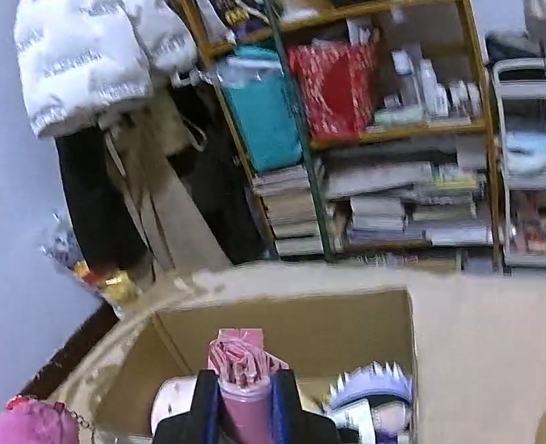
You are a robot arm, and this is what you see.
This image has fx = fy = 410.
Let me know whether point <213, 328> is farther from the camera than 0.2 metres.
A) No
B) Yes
B
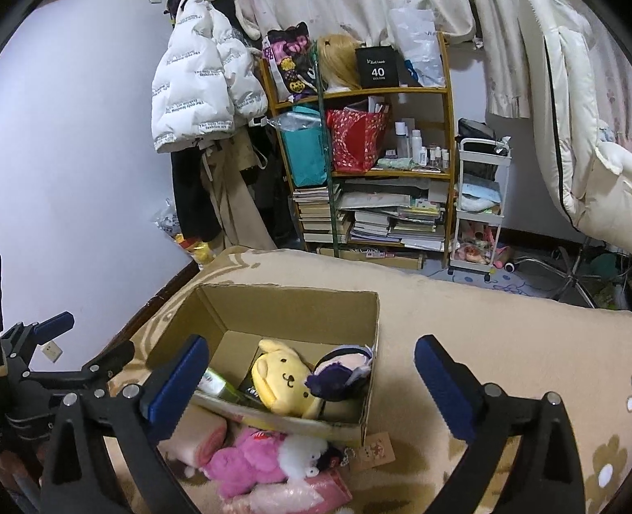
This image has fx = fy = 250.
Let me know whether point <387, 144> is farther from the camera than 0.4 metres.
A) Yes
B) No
A
